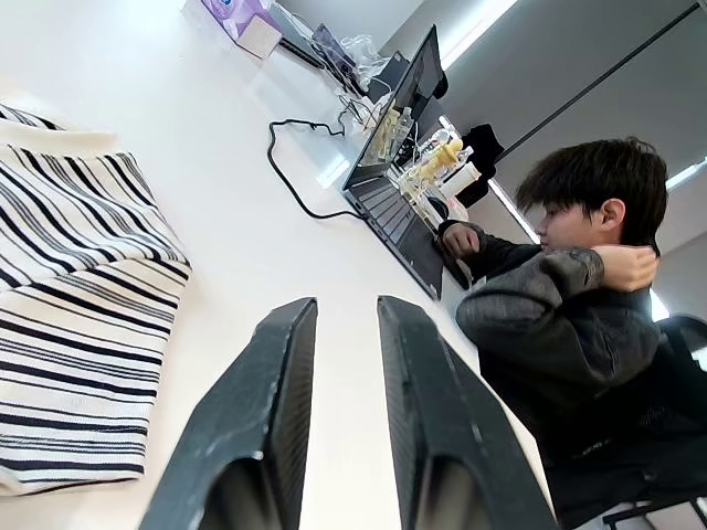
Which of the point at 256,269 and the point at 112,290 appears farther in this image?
the point at 256,269

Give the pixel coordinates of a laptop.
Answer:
[389, 210]

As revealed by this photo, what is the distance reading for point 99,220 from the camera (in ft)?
0.618

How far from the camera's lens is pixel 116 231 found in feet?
0.635

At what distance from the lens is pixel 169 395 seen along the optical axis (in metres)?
0.166

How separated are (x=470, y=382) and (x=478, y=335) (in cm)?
51.9

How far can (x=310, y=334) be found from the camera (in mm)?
87

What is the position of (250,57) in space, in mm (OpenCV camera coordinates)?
(-173, -387, 570)

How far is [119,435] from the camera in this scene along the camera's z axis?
142 millimetres

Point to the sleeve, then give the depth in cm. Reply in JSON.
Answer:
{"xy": [76, 275], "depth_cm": 15.9}

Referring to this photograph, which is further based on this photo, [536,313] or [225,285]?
[536,313]

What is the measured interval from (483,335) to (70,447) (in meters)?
0.521

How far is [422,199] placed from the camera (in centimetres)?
96.5

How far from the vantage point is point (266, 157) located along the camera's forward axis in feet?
1.307

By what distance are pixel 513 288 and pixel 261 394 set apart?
21.58 inches

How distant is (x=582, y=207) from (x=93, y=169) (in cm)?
74.6

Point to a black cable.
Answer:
(288,184)

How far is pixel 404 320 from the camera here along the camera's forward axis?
77 millimetres

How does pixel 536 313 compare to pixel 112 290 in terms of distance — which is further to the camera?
pixel 536 313

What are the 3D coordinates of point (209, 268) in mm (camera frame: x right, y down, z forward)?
(-99, -12, 232)
